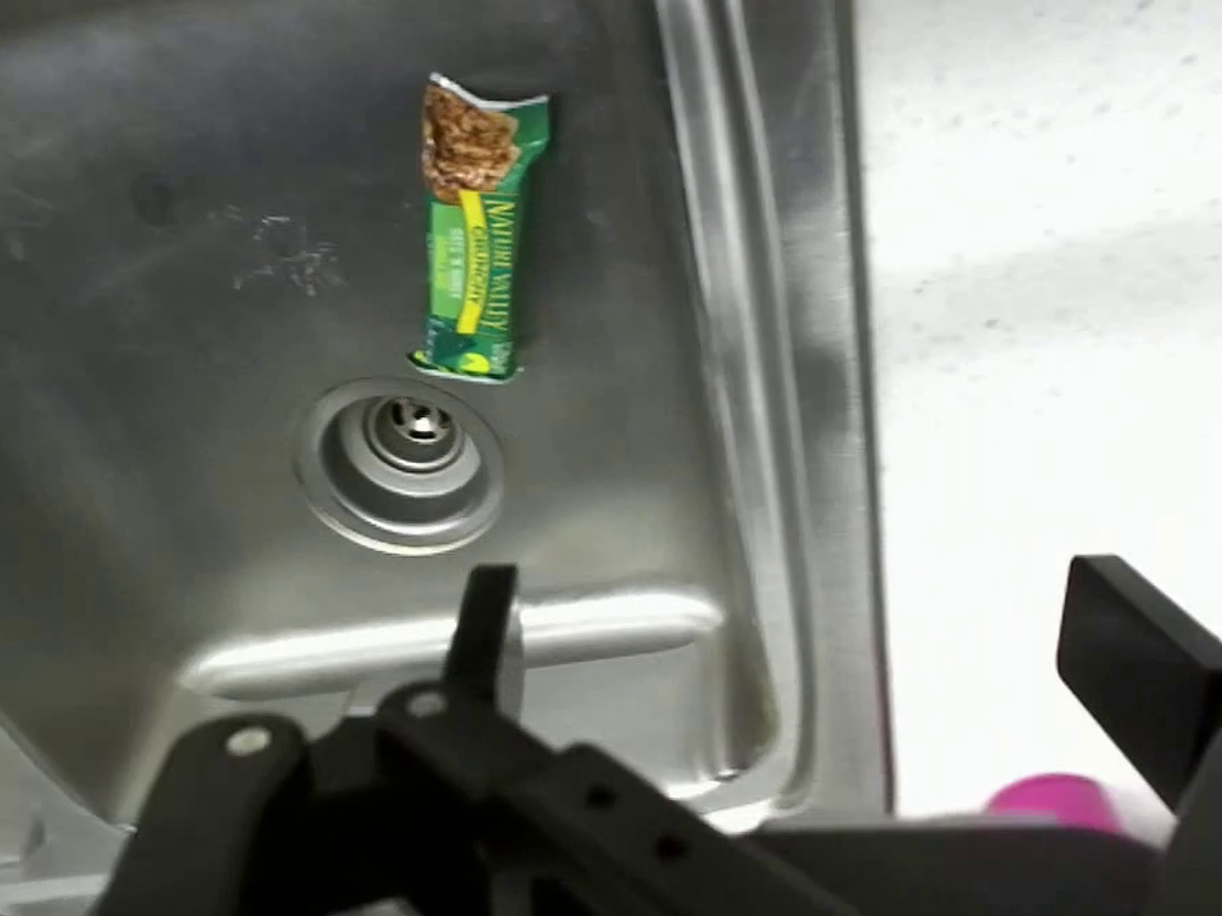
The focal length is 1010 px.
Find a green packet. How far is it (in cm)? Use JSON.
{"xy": [485, 135], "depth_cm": 40.4}
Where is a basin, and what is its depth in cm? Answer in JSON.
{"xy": [80, 422], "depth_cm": 51.7}
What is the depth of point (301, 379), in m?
0.501
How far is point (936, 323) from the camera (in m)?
0.324
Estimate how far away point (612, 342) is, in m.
0.479
